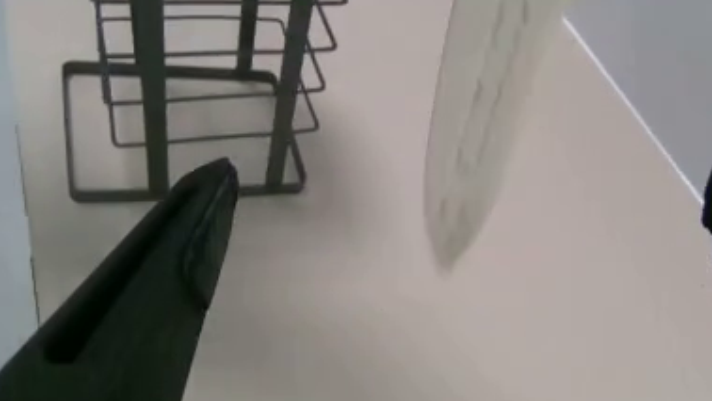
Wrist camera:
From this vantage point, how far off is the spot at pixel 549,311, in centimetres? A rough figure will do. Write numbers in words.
Forty centimetres.
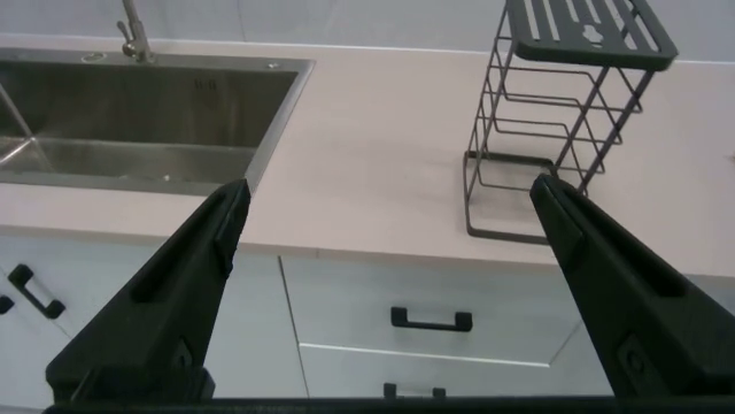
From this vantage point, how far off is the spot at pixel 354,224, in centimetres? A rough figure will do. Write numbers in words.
Thirty-eight centimetres.
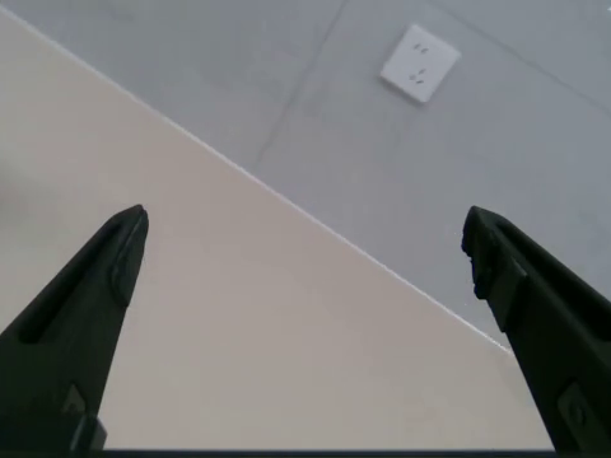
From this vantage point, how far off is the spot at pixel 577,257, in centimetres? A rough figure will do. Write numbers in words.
Seventy centimetres.
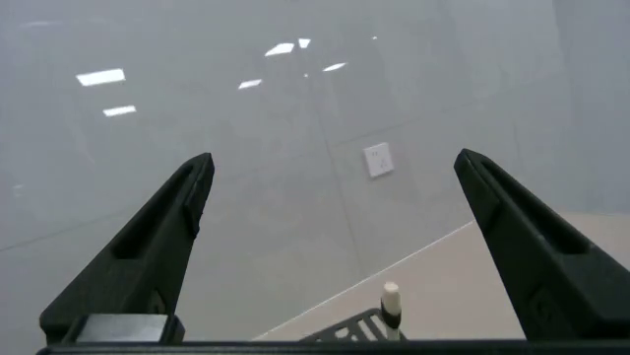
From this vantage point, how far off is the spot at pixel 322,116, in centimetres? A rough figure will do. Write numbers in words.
Seventy-four centimetres.
